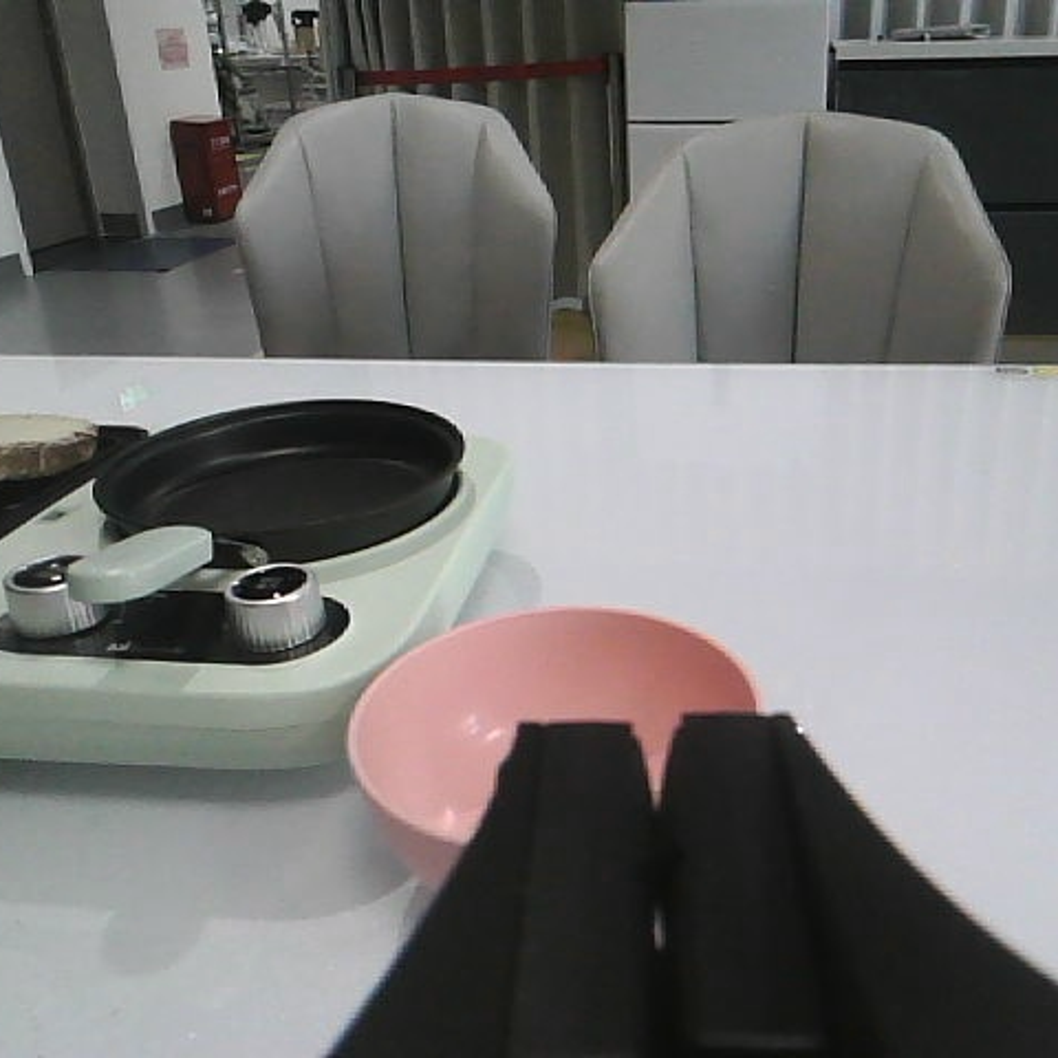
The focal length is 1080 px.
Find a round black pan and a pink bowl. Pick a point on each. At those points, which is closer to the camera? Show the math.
Round black pan: at (307, 479), depth: about 54.7 cm
Pink bowl: at (433, 726), depth: about 37.6 cm
Compare the depths: 37.6 < 54.7
Closer: pink bowl
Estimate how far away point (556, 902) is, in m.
0.083
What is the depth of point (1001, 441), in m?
0.722
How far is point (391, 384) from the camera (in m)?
0.873
